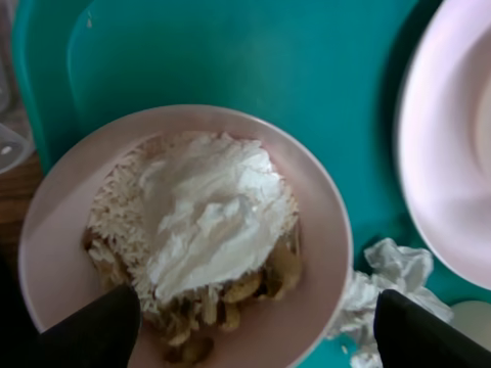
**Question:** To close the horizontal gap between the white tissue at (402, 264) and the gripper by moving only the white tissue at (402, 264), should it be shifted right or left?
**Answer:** left

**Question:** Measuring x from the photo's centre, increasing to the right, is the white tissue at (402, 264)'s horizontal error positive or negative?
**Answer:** positive

